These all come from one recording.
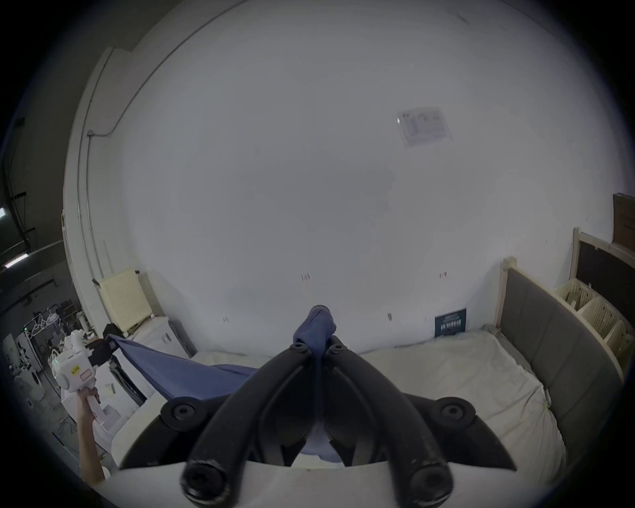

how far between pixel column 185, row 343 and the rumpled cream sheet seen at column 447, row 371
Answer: They're about 75.5 in apart.
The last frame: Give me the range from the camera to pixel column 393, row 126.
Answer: Estimated at 23.7 in.
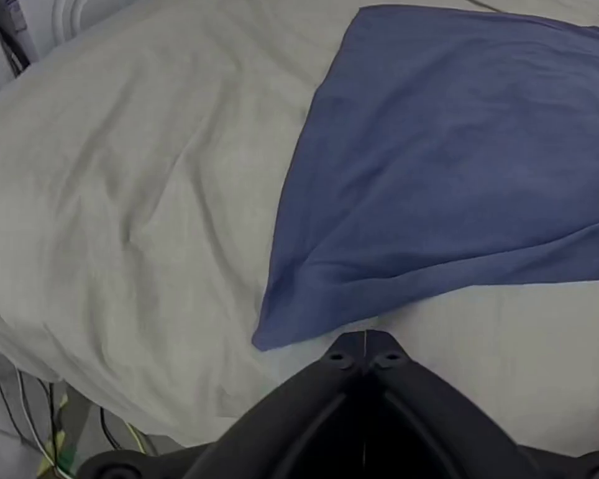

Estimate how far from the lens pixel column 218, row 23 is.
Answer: Around 19.8 in.
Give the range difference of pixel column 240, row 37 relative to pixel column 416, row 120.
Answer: Around 7.1 in, I think.
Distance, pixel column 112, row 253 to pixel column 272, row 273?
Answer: Around 4.9 in.
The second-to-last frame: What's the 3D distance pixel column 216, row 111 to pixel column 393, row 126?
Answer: The distance is about 36.1 in.
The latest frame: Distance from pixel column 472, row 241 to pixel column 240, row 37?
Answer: Roughly 16.7 in in a straight line.
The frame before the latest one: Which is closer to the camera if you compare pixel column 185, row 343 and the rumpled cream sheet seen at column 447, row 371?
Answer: Going with the rumpled cream sheet seen at column 447, row 371.
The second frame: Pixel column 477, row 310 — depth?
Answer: I'd estimate 6.9 in.
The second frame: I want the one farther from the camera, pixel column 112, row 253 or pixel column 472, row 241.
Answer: It would be pixel column 112, row 253.
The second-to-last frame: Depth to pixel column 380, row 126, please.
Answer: That's 24.3 in.
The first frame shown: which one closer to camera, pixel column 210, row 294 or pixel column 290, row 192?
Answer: The nearer one is pixel column 290, row 192.
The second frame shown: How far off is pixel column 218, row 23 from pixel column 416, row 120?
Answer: Approximately 16.7 in.
